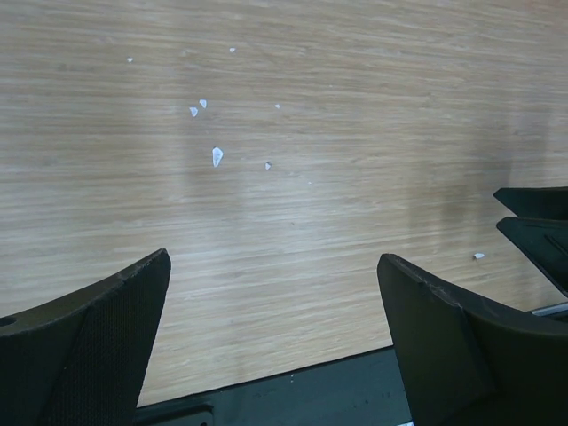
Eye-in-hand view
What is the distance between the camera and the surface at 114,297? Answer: 96 mm.
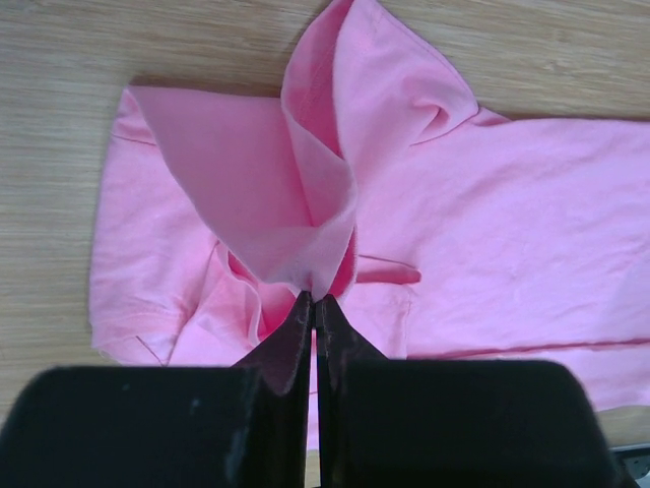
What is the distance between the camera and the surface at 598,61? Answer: 237 mm.
